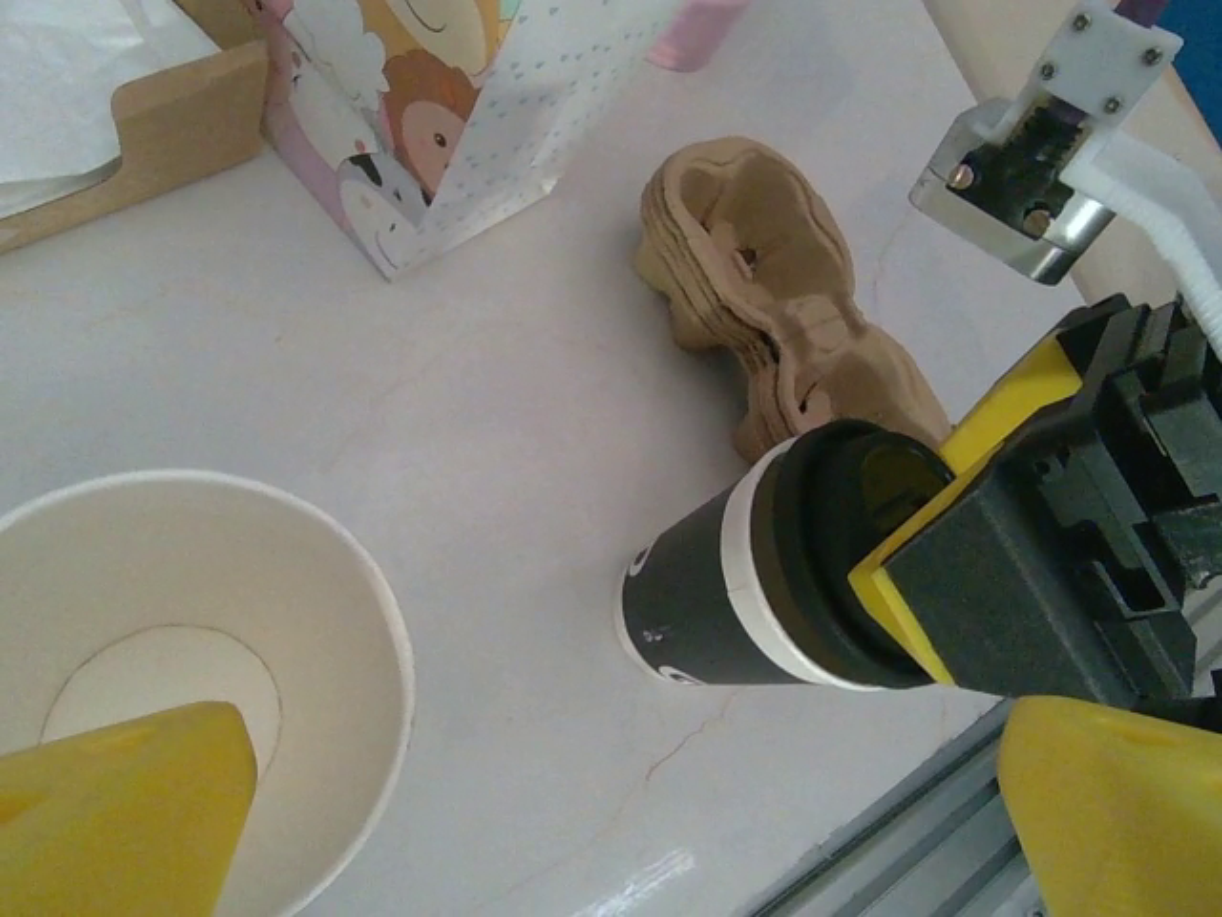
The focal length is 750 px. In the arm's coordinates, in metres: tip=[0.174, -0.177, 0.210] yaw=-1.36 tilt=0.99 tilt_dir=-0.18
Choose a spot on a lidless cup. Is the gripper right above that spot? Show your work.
Lidless cup: pixel (193, 652)
Going straight down, the gripper lands at: (326, 780)
Offset right in the image ~ -0.049 m
Offset up in the image ~ 0.035 m
Image right, in the arm's axes = (cos(yaw), sin(yaw)) = (cos(-1.36), sin(-1.36)) = (0.209, -0.978)
Image up, in the arm's axes = (-sin(yaw), cos(yaw)) = (0.978, 0.209)
Move = offset right * image right + offset up * image up = -0.049 * (0.209, -0.978) + 0.035 * (0.978, 0.209) = (0.024, 0.055) m
New position = tip + move = (0.174, -0.177) + (0.024, 0.055) = (0.198, -0.122) m
Distance to move = sqrt(0.024**2 + 0.055**2) = 0.060 m
Lined up (within 0.02 m)? 0.060 >= 0.02, so no
